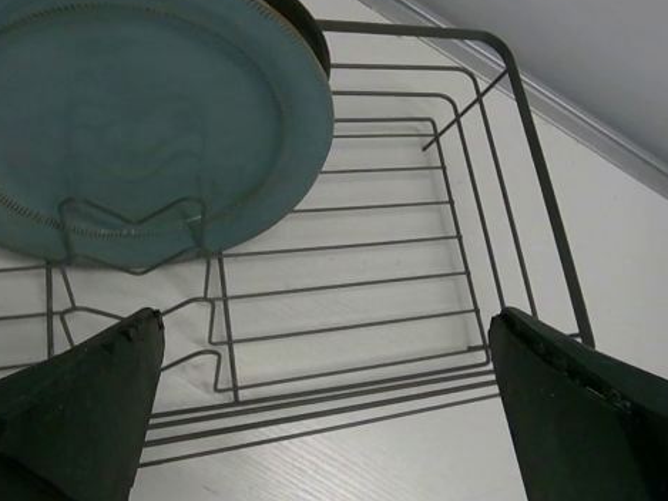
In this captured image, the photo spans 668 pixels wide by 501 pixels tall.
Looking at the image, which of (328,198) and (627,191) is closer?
(328,198)

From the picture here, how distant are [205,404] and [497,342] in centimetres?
27.4

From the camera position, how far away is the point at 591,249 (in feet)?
1.659

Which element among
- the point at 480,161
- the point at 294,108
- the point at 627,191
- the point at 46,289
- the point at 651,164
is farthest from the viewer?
the point at 651,164

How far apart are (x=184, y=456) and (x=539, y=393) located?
0.983 feet

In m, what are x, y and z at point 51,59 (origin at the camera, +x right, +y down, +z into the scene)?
(-0.126, -0.085, 0.245)

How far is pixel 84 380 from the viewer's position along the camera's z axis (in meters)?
0.103

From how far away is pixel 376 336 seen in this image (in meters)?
0.420

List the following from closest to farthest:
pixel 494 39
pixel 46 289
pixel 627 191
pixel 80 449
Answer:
pixel 80 449 → pixel 46 289 → pixel 494 39 → pixel 627 191

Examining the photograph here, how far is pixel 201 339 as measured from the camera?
38.3 centimetres

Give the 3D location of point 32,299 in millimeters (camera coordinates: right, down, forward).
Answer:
(-192, 31, 355)

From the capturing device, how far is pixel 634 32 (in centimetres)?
50.1

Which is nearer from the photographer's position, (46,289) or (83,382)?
(83,382)

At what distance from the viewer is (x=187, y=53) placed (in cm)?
25.6

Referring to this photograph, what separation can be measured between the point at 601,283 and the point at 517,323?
417 millimetres

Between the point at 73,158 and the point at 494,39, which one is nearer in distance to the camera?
the point at 73,158

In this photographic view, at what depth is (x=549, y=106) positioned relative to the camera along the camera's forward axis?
21.96 inches

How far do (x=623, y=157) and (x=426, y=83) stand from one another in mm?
225

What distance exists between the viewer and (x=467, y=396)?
0.429 meters

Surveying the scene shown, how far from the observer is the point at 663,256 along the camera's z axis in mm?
528

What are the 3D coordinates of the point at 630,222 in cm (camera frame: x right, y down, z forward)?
(28.1, -2.7, 52.9)

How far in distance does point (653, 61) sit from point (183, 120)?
0.454 meters

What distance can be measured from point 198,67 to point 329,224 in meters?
0.193
